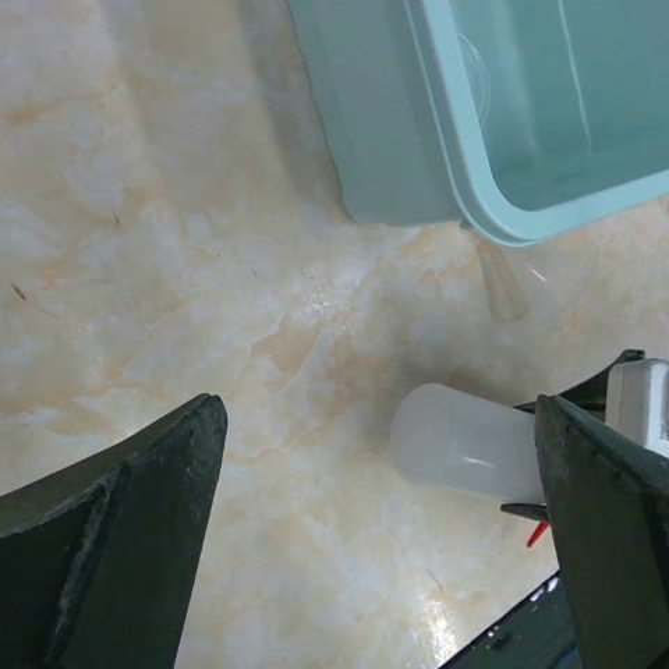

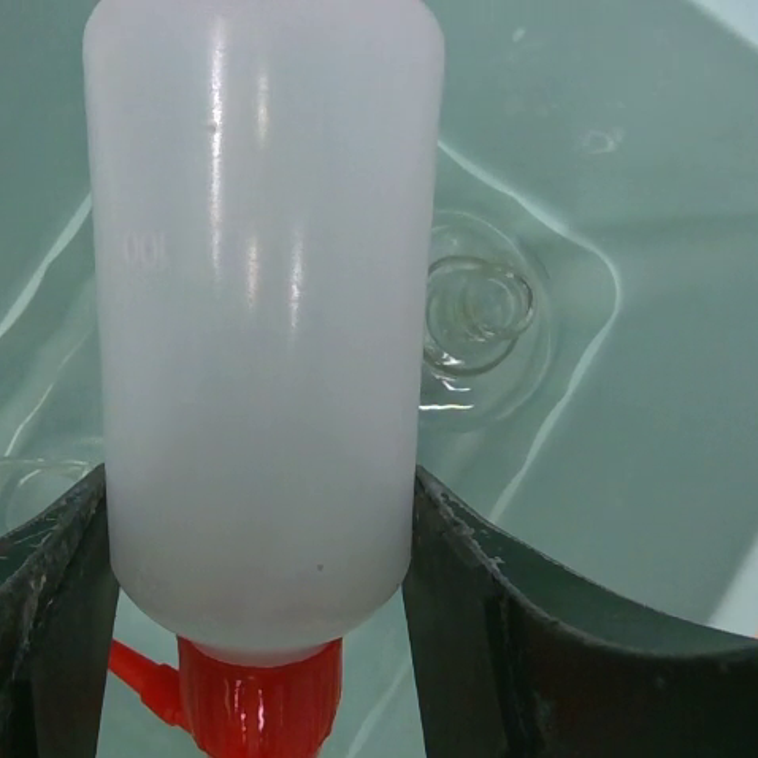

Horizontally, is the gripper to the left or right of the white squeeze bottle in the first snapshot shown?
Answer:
left
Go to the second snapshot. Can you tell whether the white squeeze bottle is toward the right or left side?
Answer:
left
